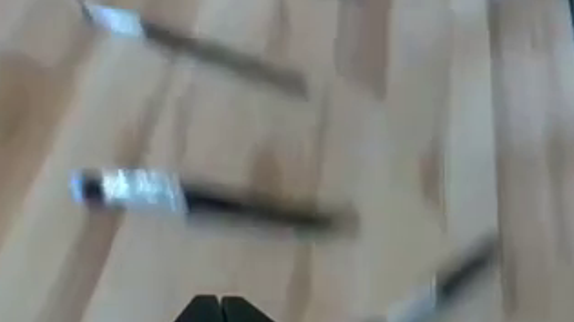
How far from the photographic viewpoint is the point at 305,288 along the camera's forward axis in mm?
298

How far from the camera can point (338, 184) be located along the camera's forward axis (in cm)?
34.7

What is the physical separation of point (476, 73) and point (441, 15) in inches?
2.22

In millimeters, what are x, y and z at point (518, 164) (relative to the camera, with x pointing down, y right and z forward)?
(4, 155, 441)

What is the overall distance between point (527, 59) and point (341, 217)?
270 mm

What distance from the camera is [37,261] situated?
0.235m

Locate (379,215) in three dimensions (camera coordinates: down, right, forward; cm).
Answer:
(3.2, 5.1, 35.1)

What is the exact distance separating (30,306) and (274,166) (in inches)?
6.09

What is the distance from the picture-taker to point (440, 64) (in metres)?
0.461

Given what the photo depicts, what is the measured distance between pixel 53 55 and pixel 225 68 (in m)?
0.100

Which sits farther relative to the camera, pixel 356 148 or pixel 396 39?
pixel 396 39

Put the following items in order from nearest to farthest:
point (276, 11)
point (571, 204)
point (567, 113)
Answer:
1. point (276, 11)
2. point (571, 204)
3. point (567, 113)

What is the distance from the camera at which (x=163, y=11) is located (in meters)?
0.352

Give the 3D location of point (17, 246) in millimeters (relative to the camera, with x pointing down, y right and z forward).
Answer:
(36, -114, 234)

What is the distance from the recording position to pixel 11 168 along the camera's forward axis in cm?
25.2

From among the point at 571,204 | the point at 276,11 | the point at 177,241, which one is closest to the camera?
the point at 177,241

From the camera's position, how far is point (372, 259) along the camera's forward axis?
12.99 inches

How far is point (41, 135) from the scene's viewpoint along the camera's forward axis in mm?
268

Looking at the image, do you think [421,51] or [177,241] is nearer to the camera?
[177,241]

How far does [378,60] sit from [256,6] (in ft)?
0.303

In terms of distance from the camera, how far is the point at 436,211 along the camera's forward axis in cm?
37.5
